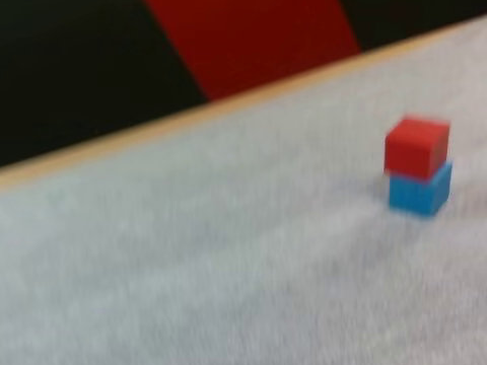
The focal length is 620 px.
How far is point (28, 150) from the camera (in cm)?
98.9
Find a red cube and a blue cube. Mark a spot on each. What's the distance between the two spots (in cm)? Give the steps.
Red cube: at (418, 142), depth ≈ 50.7 cm
Blue cube: at (422, 198), depth ≈ 53.7 cm
Offset across the image ≈ 4.6 cm
Depth offset = 53.7 - 50.7 = 3.0 cm
Total distance = sqrt(offset across the image^2 + depth offset^2) = sqrt(4.6^2 + 3.0^2) = 5.5 cm
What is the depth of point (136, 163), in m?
0.71
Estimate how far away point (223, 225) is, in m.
0.59
